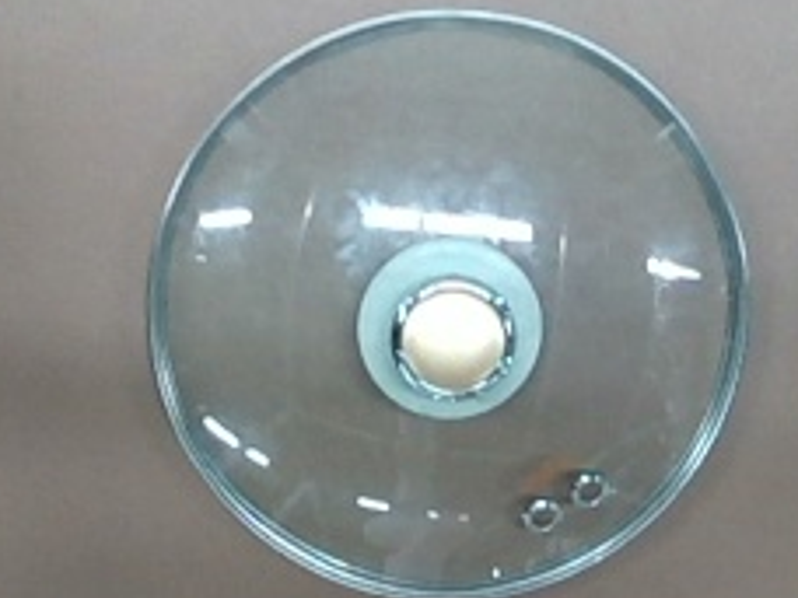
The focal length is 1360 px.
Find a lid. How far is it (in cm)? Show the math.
Position in the image: (323, 442)
Edge pixels: (238, 517), (661, 94)
Apparent span = √((661 − 238)² + (517 − 94)²) = 598 px
True span ≈ 24.1 cm
Depth = focal length × true span ÷ apparent span = 1360 × 24.1 ÷ 598 = 54.8 cm
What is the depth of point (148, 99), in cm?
54.5
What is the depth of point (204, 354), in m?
0.562
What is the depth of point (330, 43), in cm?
53.6
